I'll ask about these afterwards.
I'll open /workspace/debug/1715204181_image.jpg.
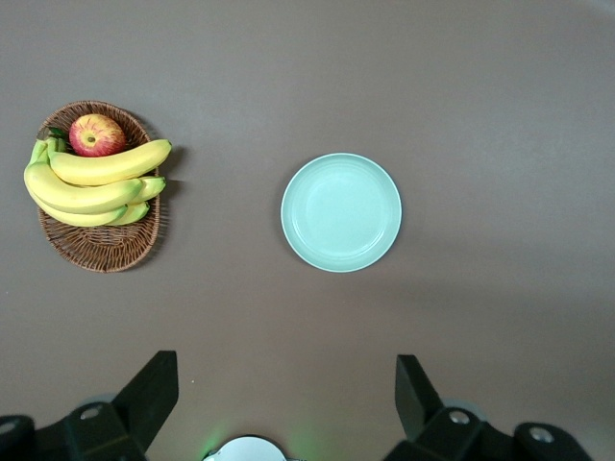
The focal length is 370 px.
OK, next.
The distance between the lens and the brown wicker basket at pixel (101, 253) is 0.645m.
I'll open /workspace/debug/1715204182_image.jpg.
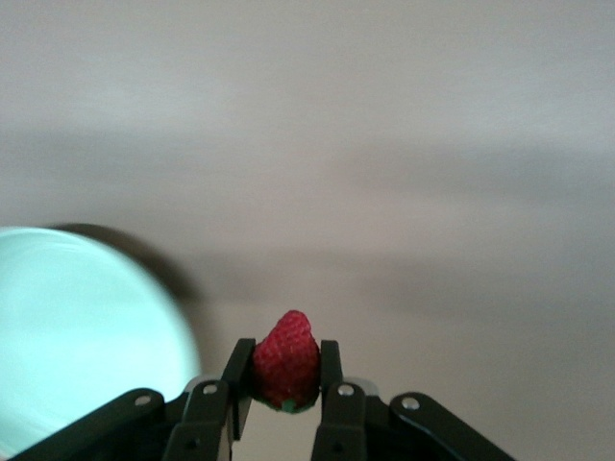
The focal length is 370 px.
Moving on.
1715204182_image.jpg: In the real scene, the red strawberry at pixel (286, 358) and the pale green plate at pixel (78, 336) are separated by 0.226m, point to point.
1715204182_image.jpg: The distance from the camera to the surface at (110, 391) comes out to 0.291m.
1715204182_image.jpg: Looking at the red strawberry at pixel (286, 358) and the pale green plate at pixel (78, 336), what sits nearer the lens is the red strawberry.
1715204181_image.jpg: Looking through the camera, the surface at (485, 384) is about 0.688m away.
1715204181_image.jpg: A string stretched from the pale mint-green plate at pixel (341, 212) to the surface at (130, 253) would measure 0.371m.
